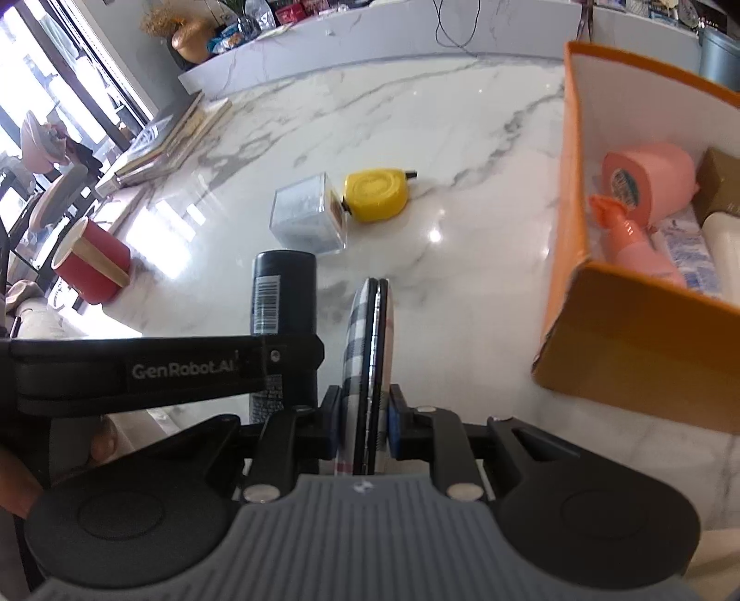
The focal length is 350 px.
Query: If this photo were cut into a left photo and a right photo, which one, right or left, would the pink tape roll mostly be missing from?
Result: left
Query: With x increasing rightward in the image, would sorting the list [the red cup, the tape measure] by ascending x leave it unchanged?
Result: yes
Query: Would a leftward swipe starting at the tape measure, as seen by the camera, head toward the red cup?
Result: yes
